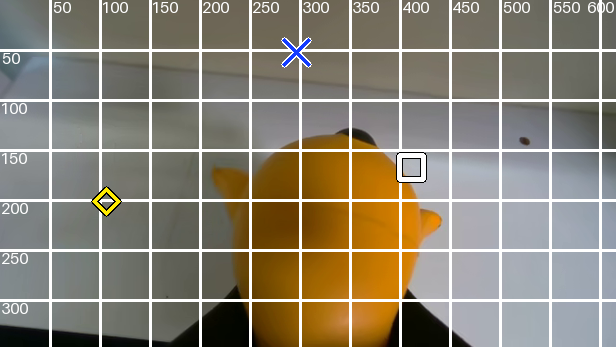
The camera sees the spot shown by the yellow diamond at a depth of 21 centimeters.
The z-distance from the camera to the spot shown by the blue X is 25 centimeters.
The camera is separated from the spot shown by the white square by 24 centimeters.
